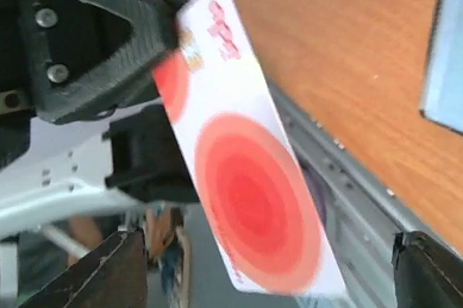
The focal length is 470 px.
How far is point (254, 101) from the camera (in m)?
0.123
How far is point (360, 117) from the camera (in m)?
0.345
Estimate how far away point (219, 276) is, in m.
0.651
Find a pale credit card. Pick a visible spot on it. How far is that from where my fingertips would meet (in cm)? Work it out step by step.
Where the fingertips would meet: at (269, 255), depth ≈ 9.5 cm
Pale credit card: at (274, 246), depth ≈ 13.2 cm
Ahead = object depth − fingertip depth = 13.2 − 9.5 = 3.7 cm
Right of the fingertips ≈ 0.2 cm
Down from the fingertips ≈ 1.1 cm
Straight-line distance = √(ahead² + right² + down²) = √(3.7² + 0.2² + 1.1²) = 3.9 cm
